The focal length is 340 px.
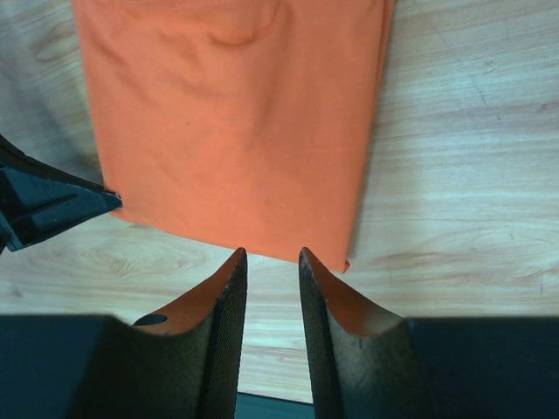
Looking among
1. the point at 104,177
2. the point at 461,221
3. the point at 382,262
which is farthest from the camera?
the point at 104,177

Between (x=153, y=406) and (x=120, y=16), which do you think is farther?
(x=120, y=16)

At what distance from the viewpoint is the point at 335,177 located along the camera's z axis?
22.7 cm

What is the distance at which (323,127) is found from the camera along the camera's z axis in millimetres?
218

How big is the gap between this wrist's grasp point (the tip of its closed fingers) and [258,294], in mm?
158

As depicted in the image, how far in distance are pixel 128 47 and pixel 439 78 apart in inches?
8.20

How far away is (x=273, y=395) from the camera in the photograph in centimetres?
34.5

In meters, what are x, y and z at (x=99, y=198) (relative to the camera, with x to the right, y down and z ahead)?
(-0.151, -0.008, 0.287)

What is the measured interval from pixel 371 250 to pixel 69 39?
0.279 metres

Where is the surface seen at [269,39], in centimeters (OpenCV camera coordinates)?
(-0.4, -10.4, 20.7)

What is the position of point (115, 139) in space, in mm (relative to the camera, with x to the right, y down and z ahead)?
(-131, -57, 276)

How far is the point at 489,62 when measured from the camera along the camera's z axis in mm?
177

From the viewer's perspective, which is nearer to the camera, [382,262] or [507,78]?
[507,78]

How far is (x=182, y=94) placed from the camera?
0.790ft

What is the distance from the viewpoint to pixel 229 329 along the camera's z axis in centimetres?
8.6

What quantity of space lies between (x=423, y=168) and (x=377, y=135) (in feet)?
0.114

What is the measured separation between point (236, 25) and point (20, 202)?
21.2cm

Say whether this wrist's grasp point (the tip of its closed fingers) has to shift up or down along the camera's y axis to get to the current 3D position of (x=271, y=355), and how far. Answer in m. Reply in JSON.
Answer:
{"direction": "down", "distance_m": 0.121}

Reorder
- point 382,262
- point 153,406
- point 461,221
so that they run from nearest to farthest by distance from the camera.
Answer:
1. point 153,406
2. point 461,221
3. point 382,262

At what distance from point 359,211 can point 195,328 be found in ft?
0.622

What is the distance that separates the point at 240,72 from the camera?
218mm

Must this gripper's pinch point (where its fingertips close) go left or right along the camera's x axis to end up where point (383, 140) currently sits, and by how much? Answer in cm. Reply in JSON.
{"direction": "right", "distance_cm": 6.8}

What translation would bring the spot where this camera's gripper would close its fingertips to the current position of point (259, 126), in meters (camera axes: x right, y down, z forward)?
(-0.010, -0.076, 0.082)

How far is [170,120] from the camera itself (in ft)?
0.829

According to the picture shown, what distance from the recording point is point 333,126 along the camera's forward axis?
0.215 meters

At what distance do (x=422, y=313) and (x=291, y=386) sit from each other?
15.7 centimetres

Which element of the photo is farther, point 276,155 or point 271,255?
point 271,255
